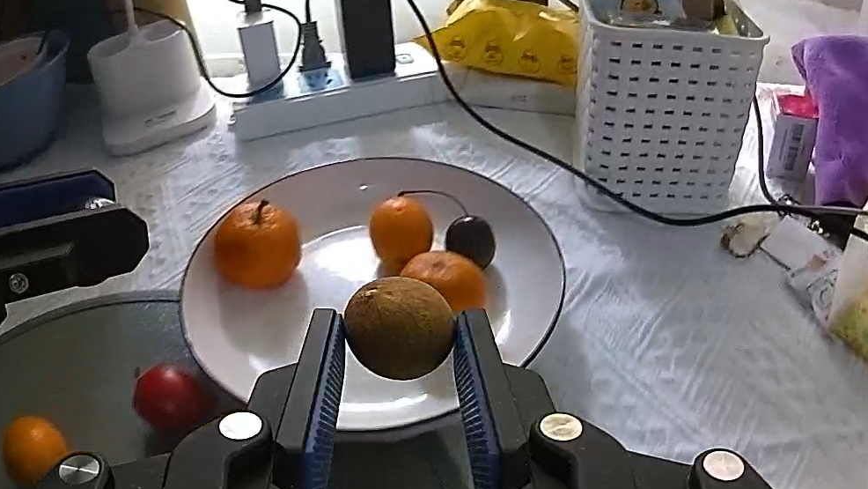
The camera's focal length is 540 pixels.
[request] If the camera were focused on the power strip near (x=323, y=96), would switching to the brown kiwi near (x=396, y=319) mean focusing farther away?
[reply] no
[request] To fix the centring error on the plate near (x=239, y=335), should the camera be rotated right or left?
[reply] left
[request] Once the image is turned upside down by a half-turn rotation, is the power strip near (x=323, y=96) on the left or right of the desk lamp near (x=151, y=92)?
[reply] left
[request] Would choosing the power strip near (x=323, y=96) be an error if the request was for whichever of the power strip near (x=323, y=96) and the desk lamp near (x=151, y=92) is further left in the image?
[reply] yes
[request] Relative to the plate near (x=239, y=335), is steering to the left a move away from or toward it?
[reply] toward
